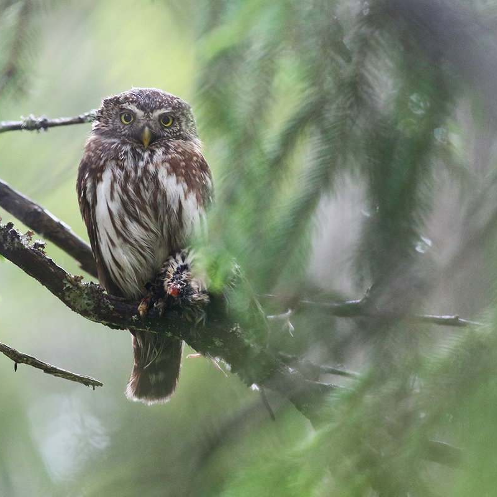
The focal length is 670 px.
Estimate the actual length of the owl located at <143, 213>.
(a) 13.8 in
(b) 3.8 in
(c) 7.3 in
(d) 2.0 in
c
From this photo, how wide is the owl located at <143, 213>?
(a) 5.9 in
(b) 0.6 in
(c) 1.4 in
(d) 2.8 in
d
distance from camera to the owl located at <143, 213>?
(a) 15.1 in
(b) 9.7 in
a
